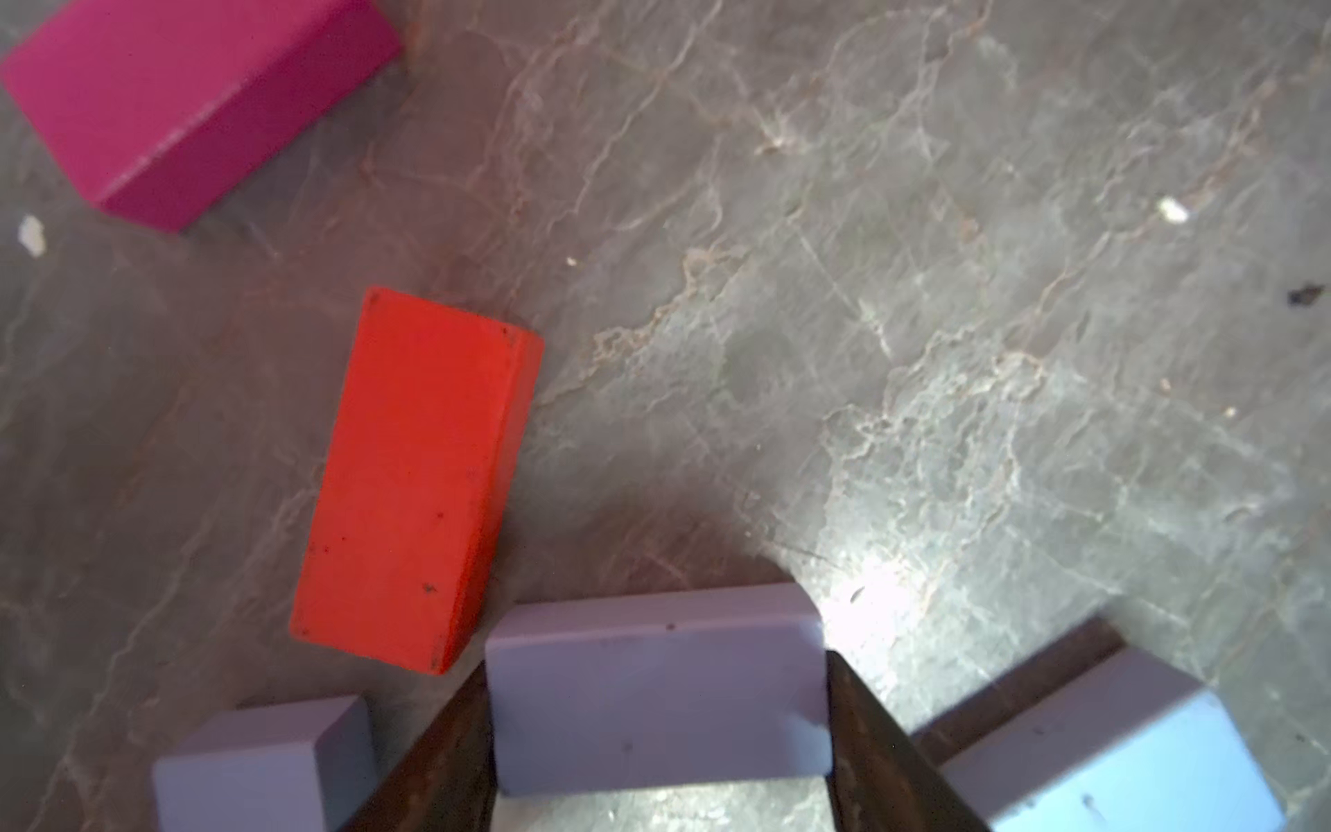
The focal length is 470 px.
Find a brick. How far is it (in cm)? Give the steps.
Pixel: (441, 374)
Edges: (373, 657), (457, 310)
Size in pixels = sqrt((457 - 373)**2 + (657 - 310)**2) = 357 px
Physical size ~ 6.0 cm
Distance = focal length * physical size / size in pixels = 470 * 6.0 / 357 = 7.9 cm
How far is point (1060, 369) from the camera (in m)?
0.095
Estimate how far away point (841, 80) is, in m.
0.094
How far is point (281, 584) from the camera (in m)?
0.098
